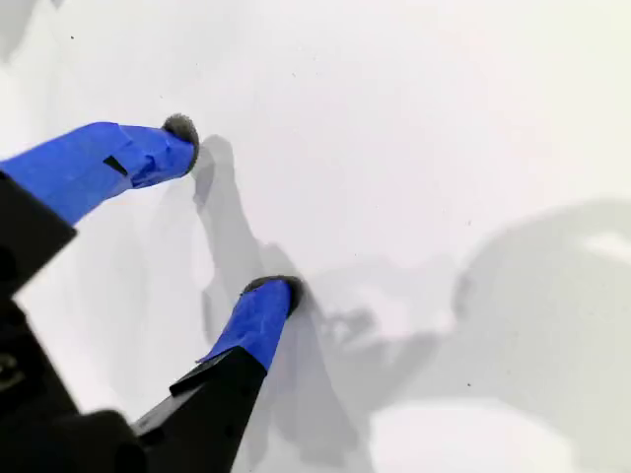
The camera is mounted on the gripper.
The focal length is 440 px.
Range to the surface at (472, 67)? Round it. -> 11 cm
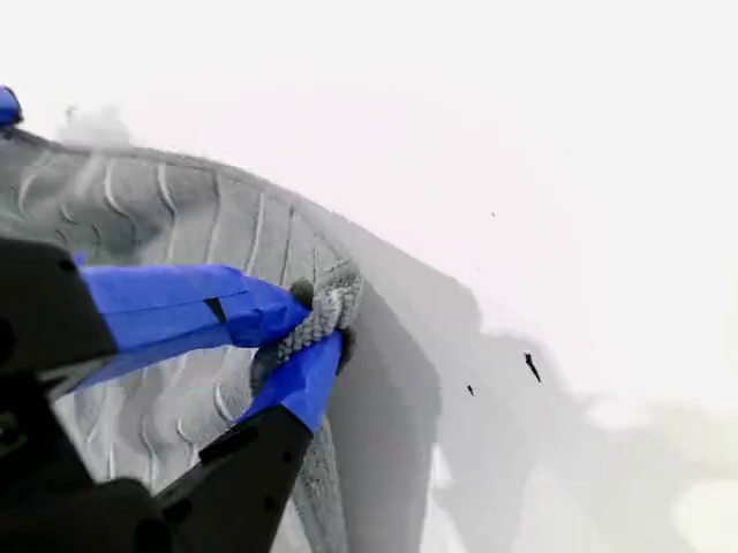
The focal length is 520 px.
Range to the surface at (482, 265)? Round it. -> 16 cm
